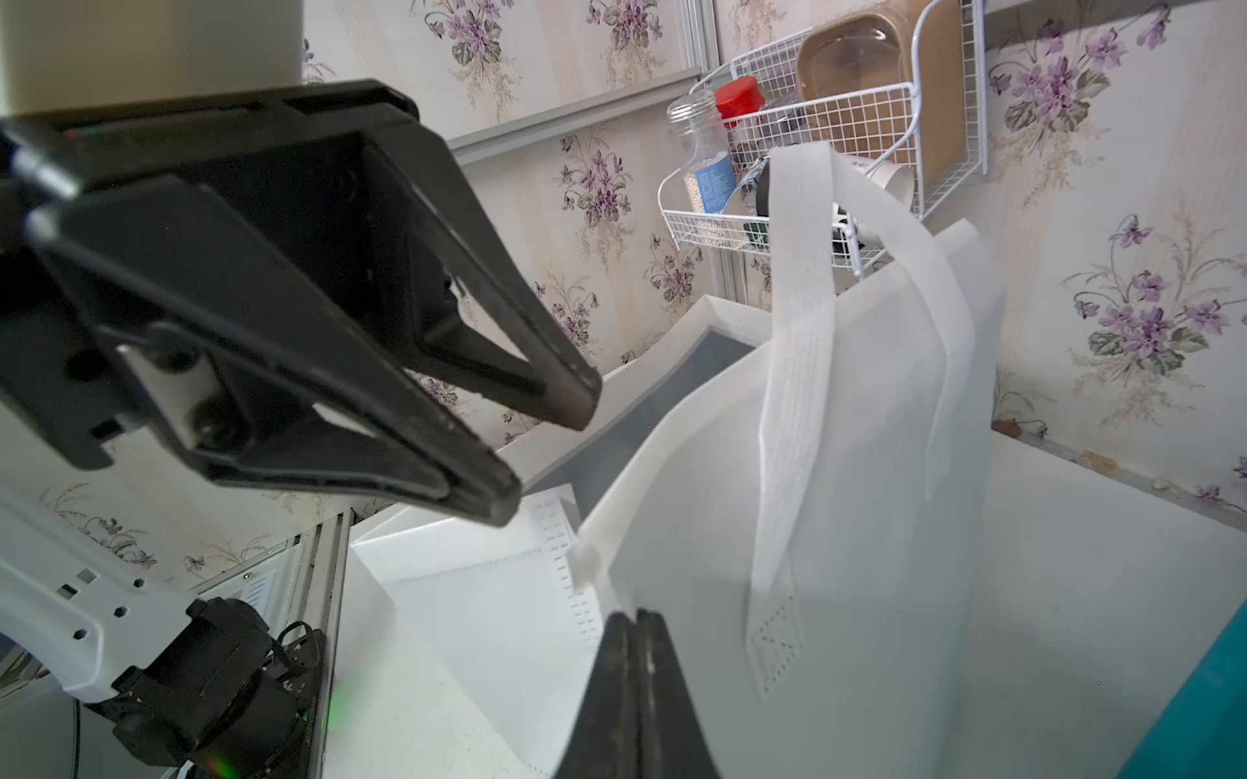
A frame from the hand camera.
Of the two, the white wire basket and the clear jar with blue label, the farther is the clear jar with blue label.
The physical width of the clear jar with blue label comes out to 6 cm.
